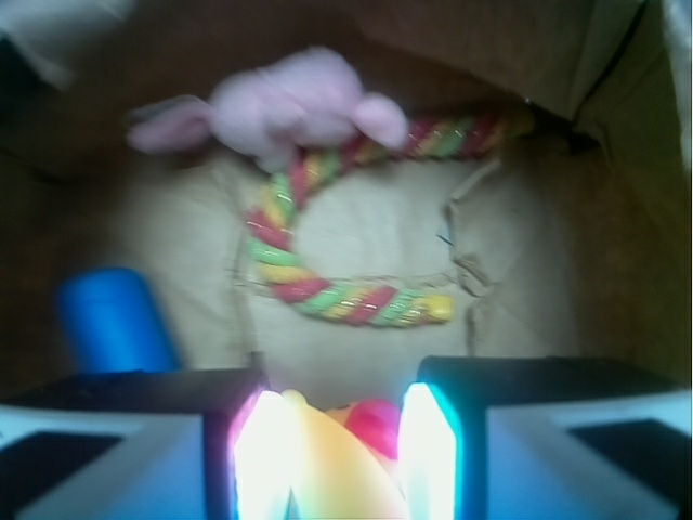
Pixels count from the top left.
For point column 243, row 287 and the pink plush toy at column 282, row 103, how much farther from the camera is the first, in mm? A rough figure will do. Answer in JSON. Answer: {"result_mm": 34}
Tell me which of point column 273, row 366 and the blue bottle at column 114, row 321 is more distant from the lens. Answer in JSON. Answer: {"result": "point column 273, row 366"}
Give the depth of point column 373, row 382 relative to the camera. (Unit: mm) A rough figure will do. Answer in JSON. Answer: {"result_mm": 165}
